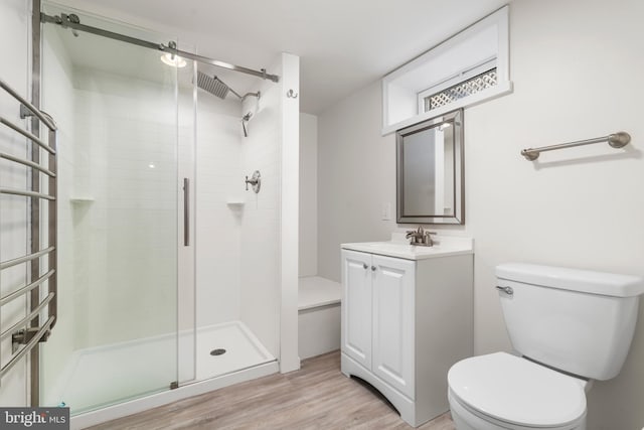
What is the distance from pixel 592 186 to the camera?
4.17 ft

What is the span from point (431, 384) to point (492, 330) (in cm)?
46

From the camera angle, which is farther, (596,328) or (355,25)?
(355,25)

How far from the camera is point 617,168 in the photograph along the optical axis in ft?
3.95

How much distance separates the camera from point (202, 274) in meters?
2.69

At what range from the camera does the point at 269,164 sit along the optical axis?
7.31ft

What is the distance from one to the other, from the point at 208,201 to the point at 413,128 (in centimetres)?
189

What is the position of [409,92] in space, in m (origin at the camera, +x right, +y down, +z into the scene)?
(0.70, -0.99, 2.34)

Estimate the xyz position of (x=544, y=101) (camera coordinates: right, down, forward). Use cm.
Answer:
(109, -56, 142)

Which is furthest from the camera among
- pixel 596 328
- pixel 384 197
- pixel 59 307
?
pixel 384 197

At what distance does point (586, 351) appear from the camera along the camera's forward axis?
3.67 ft

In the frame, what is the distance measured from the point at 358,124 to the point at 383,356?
1.90 meters

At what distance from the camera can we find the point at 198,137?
264cm

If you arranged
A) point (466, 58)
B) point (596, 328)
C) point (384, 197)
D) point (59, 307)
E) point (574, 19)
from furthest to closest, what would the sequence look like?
point (384, 197), point (466, 58), point (59, 307), point (574, 19), point (596, 328)

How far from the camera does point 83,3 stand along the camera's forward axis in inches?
61.1

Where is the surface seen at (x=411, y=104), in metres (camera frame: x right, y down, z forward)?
(0.72, -0.89, 2.34)

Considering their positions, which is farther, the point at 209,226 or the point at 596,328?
the point at 209,226

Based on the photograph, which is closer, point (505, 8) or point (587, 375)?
point (587, 375)

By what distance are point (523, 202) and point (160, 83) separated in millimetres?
2180

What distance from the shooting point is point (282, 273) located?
6.58 ft

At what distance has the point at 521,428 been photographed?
0.86 metres

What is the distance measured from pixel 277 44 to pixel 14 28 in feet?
4.16

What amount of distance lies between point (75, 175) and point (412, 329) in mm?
2058
